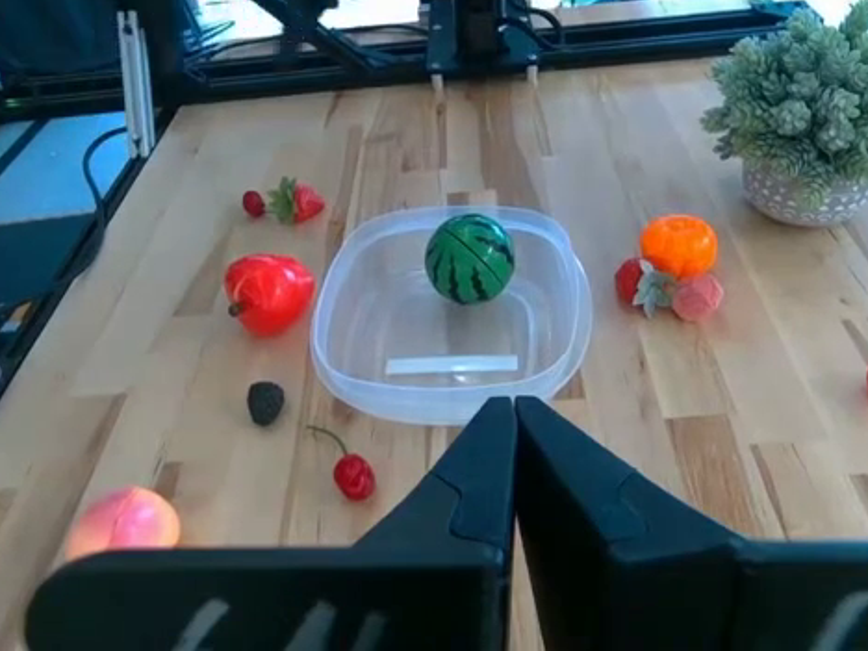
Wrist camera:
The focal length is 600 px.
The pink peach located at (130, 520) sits 31 centimeters from the camera.
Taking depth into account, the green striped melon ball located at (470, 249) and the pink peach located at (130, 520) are 24 centimeters apart.
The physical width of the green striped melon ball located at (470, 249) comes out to 6 centimeters.
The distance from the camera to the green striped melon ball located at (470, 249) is 39 centimeters.
